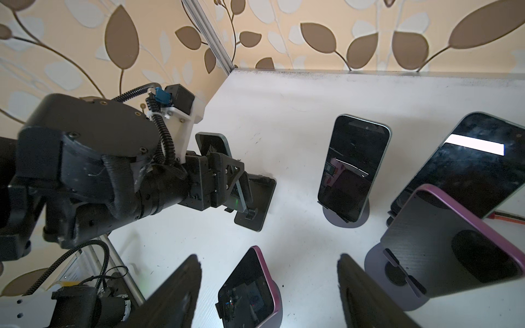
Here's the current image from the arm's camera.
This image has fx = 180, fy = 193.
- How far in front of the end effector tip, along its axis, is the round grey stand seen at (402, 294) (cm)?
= 9.4
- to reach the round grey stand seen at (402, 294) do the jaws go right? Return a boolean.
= true
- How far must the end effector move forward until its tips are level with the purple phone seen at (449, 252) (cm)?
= 4.6
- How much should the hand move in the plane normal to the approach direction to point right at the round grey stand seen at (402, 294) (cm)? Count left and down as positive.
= (-19.2, 19.0)
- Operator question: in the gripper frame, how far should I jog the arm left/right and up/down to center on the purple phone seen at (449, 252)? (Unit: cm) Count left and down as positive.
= (-15.5, 4.8)
